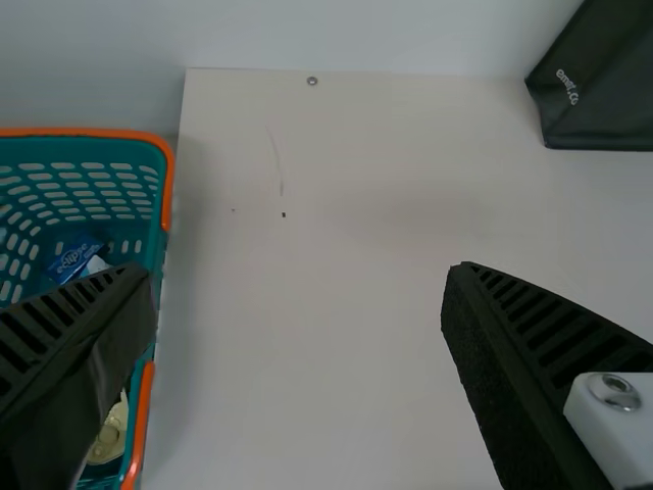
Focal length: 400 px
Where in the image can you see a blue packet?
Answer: (74, 258)
